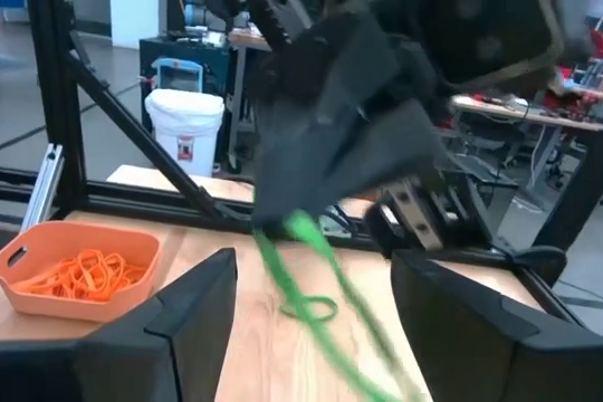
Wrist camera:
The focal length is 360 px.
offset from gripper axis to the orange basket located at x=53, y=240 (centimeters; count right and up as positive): (-28, -13)
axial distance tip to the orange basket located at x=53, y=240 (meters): 0.29
